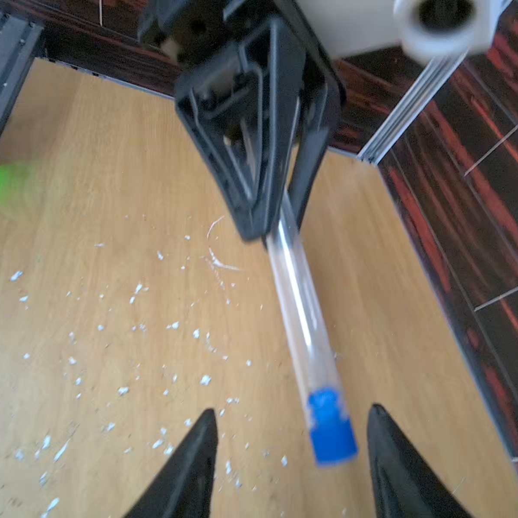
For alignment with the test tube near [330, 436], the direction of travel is right.
